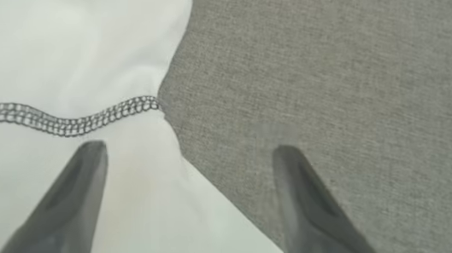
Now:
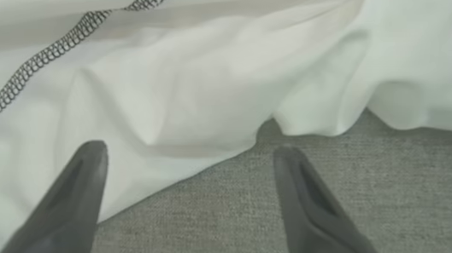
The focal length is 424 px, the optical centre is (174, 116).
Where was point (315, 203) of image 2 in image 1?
on the gripper
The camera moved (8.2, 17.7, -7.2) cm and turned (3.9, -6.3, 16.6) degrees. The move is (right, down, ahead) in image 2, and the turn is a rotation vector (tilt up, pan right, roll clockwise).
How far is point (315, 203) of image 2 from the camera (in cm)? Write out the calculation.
In image 1: it moves with the camera, so can't triangulate
Depth ~ 8.7 cm
